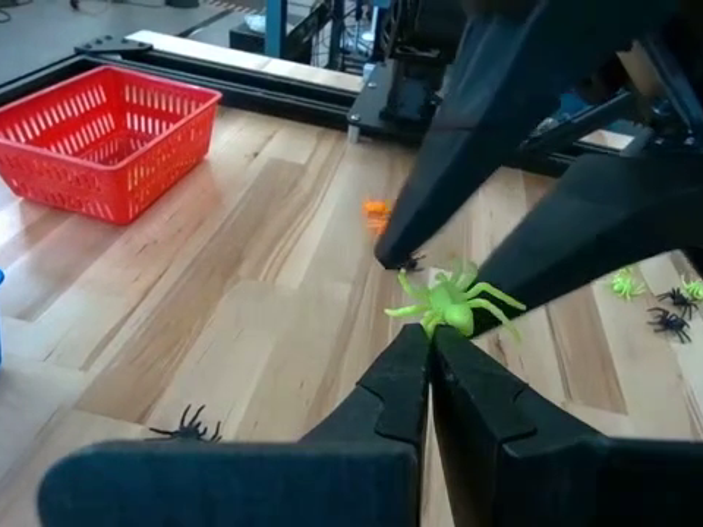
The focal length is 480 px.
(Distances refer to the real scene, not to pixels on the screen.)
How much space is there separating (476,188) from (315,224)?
0.292 metres

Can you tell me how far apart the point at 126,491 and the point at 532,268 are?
0.323ft

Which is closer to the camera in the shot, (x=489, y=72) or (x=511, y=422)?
(x=511, y=422)

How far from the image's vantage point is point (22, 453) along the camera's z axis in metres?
0.227

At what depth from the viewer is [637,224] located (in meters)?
0.105

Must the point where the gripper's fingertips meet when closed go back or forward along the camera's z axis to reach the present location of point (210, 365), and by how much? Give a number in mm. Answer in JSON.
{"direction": "forward", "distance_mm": 167}

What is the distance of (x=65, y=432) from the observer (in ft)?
0.774

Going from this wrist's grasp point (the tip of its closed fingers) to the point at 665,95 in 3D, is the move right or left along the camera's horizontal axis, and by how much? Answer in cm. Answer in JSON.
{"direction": "right", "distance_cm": 5.7}

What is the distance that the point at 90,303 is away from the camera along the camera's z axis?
0.985 feet

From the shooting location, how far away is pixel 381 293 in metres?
0.336

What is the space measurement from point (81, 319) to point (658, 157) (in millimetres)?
300

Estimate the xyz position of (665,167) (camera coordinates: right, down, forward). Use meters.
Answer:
(0.074, -0.023, 0.105)

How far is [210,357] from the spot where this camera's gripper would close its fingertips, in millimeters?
200

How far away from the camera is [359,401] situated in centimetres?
6.8

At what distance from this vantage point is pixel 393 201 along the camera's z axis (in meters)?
0.430

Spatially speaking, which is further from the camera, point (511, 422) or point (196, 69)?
point (196, 69)

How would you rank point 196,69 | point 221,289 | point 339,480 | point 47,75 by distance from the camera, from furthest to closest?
point 196,69 > point 47,75 > point 221,289 > point 339,480

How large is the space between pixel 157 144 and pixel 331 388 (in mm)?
220

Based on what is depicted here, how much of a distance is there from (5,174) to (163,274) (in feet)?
0.458

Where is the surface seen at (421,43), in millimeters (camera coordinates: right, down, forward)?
(65, -205, 437)

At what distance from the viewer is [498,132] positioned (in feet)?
0.323

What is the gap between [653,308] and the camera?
35.4 centimetres

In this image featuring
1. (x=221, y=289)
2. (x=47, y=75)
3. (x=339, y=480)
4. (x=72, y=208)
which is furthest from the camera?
(x=47, y=75)

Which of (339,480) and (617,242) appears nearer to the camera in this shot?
(339,480)

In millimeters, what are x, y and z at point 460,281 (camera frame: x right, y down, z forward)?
(28, 5, 121)

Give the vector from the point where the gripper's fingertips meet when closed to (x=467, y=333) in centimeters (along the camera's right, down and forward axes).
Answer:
(0.9, -0.4, 0.1)

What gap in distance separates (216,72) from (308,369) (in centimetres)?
44.0
